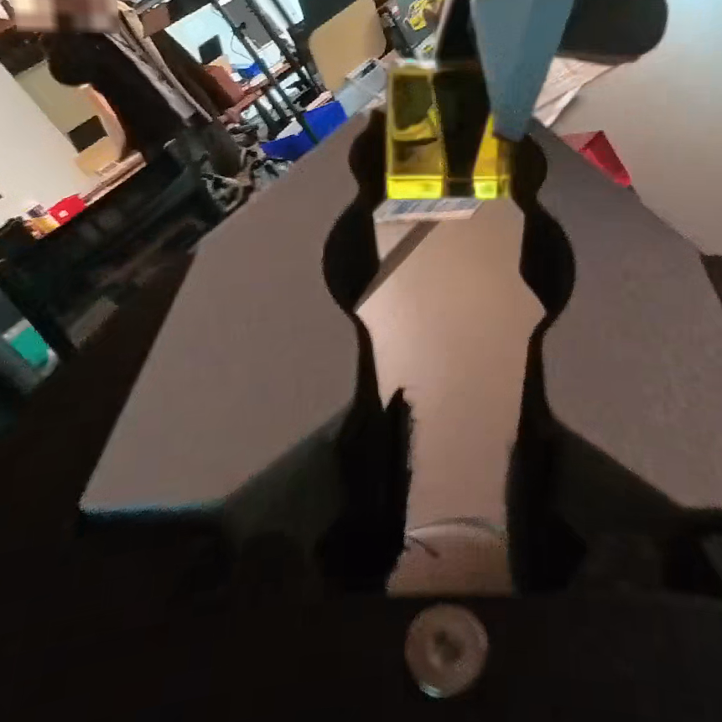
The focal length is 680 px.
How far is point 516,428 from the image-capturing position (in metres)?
0.488

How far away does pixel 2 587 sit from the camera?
2.70 inches

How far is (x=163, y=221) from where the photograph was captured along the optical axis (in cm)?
151.4

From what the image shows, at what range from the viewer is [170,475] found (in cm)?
7.4

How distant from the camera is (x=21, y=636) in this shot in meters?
0.066

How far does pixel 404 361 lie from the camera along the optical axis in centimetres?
64.5

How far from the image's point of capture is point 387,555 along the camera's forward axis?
1.453ft

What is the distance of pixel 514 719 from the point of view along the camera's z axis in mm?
53
